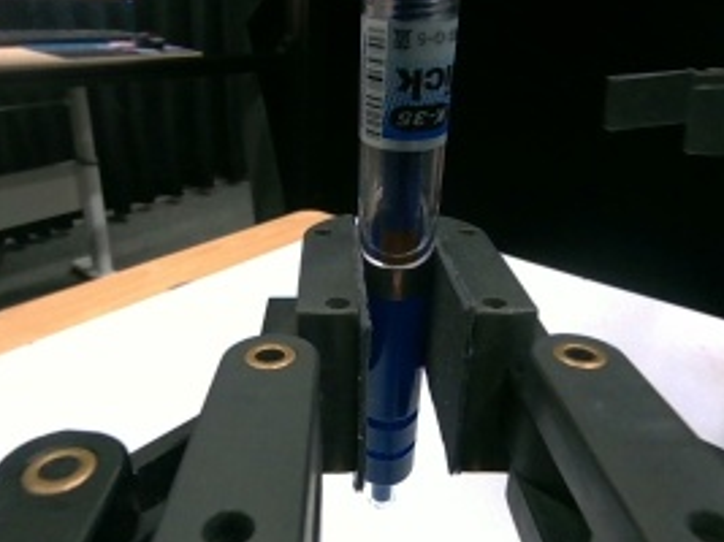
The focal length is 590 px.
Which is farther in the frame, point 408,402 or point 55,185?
point 55,185

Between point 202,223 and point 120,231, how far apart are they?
30.4cm

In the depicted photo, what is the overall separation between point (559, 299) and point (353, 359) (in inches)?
18.37

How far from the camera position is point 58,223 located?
2190mm

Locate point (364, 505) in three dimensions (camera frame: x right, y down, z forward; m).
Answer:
(0.001, 0.120, 0.295)

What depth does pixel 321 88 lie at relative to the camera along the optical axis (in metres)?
1.49

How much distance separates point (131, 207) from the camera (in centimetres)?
235.2

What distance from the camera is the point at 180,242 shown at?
2.13 metres

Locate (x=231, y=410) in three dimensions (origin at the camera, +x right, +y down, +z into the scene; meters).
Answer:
(-0.014, 0.015, 0.061)

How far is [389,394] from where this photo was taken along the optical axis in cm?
9.9

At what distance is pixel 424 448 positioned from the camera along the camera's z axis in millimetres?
335

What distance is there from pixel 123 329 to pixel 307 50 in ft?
3.75

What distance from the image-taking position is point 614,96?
278mm

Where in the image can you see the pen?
(399, 226)

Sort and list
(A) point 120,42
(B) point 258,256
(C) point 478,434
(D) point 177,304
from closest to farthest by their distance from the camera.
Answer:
(C) point 478,434 < (D) point 177,304 < (B) point 258,256 < (A) point 120,42

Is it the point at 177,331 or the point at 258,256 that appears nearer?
the point at 177,331

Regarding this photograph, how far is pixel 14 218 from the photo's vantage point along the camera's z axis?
1660mm

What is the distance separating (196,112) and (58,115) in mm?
587
